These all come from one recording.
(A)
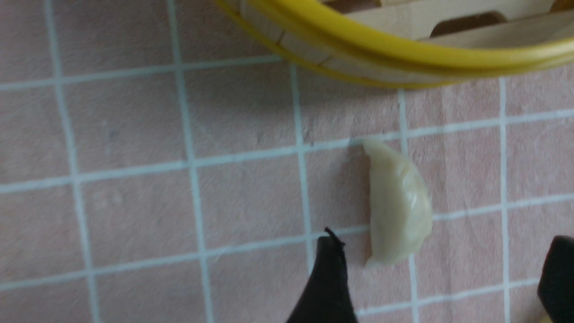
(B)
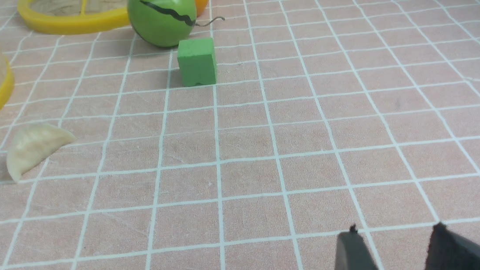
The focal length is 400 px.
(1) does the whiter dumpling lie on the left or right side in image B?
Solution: left
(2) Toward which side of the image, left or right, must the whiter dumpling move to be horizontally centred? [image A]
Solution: left
